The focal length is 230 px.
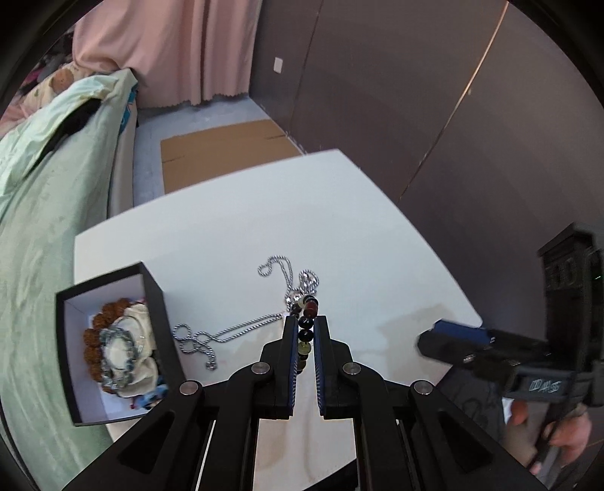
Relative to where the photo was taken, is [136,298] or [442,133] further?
[442,133]

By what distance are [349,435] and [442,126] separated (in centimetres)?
67.5

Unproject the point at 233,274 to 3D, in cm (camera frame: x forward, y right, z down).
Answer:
(22.5, -7.0, 1.1)

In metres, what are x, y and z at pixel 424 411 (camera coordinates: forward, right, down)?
(0.054, 0.037, 0.046)

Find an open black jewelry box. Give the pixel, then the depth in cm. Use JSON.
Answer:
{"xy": [113, 348], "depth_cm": 13.1}

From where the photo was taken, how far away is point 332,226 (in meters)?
0.28

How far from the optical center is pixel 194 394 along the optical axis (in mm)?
61

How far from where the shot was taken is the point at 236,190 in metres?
0.28

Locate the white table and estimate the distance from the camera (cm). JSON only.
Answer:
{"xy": [234, 234], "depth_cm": 24.8}

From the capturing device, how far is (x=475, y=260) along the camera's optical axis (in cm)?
51.5

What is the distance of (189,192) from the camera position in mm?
265

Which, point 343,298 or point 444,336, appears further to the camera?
point 343,298

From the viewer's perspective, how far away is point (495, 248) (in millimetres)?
448

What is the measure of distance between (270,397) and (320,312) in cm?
15.6

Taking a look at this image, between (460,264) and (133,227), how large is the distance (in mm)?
743

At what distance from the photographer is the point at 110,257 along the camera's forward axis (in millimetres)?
198

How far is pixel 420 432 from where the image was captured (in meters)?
0.05

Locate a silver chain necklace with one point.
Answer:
(227, 332)

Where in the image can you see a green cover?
(49, 181)

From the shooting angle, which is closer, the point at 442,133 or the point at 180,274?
the point at 180,274

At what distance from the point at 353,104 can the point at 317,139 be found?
288mm
